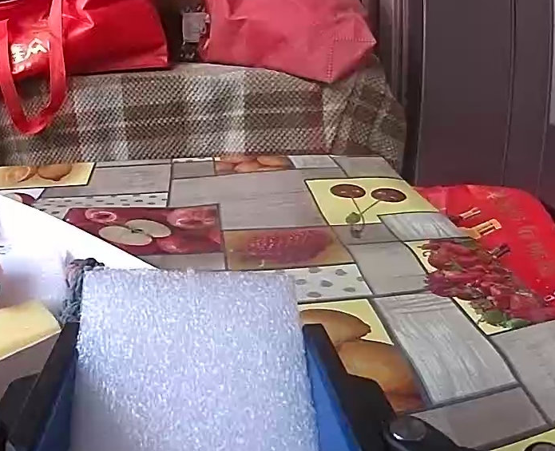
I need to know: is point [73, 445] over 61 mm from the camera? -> Yes.
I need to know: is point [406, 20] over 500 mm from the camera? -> Yes.
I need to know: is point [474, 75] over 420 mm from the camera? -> Yes.
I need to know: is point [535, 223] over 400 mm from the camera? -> Yes.
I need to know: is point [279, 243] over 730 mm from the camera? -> No.
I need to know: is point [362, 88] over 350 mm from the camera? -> Yes.
